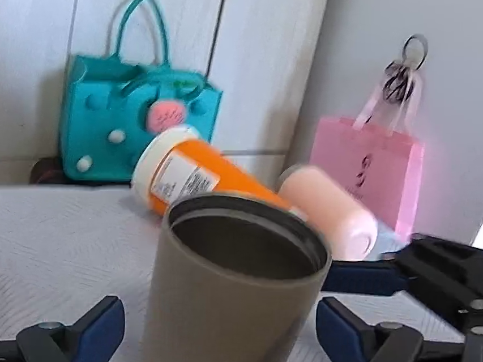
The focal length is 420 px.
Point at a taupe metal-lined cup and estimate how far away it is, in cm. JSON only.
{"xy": [228, 303], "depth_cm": 15.3}
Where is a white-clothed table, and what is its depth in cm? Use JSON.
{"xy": [51, 263], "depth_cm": 28.6}
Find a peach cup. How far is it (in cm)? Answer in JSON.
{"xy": [329, 212], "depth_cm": 37.1}
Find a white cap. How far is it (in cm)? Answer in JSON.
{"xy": [152, 161], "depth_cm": 34.6}
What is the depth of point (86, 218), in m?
0.354
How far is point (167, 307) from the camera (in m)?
0.170
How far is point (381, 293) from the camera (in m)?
0.200
